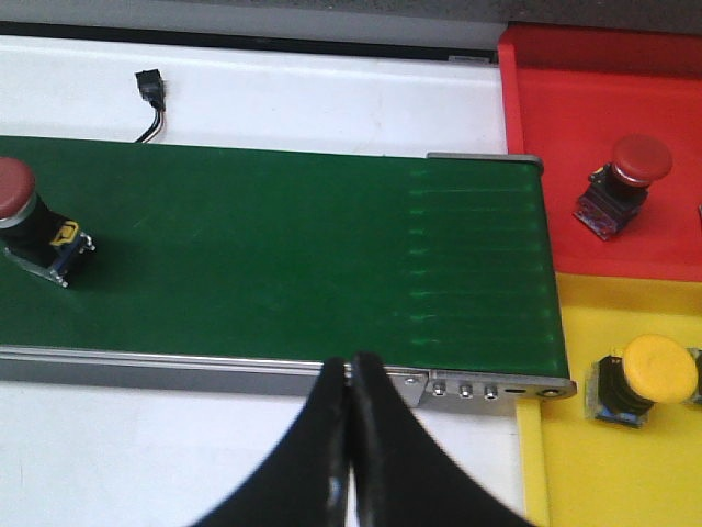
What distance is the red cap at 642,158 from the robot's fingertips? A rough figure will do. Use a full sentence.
From the fingertips, the distance to the red cap at 642,158 comes to 0.32 meters.
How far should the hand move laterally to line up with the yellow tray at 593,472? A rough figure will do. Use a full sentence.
Measured left/right from the fingertips, the yellow tray sits 0.15 meters right.
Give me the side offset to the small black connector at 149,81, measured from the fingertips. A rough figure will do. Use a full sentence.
Measured sideways from the fingers, the position of the small black connector at 149,81 is 0.18 meters left.
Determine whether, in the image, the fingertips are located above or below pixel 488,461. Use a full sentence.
In the image, the fingertips are above pixel 488,461.
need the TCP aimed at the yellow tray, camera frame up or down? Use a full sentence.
To face the yellow tray head-on, the arm should shift in its camera frame down.
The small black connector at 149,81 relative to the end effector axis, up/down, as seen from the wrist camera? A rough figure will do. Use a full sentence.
Relative to where the jaws point in the wrist view, the small black connector at 149,81 is 0.04 meters up.
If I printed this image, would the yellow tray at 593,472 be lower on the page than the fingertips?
Yes.
